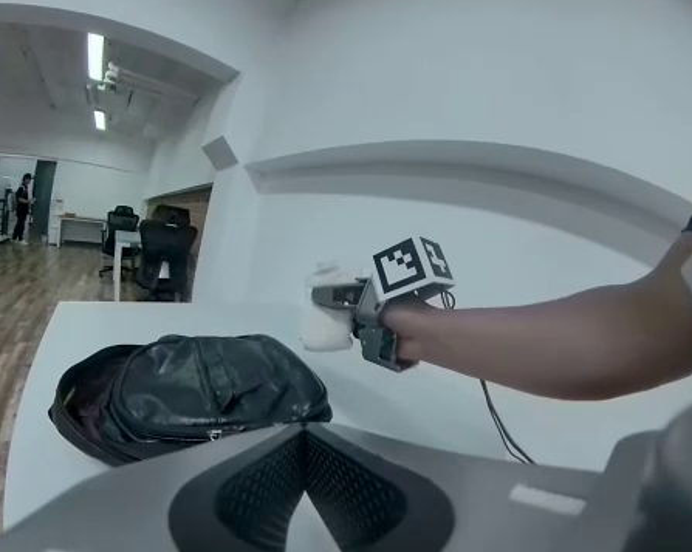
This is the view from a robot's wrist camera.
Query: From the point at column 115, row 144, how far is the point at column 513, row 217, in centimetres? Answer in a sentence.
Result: The 3D distance between the point at column 115, row 144 and the point at column 513, row 217 comes to 687.8 cm.
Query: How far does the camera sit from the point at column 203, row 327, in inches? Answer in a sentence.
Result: Measured from the camera, the point at column 203, row 327 is 22.2 in away.
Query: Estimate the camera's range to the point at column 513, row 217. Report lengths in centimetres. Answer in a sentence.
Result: Measured from the camera, the point at column 513, row 217 is 69.3 cm away.
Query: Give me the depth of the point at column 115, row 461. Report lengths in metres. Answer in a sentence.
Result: Seen from the camera, the point at column 115, row 461 lies at a depth of 0.107 m.
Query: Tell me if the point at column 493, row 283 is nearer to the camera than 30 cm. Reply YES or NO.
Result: NO
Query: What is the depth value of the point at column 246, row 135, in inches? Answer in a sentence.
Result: In this image, the depth of the point at column 246, row 135 is roughly 52.8 in.
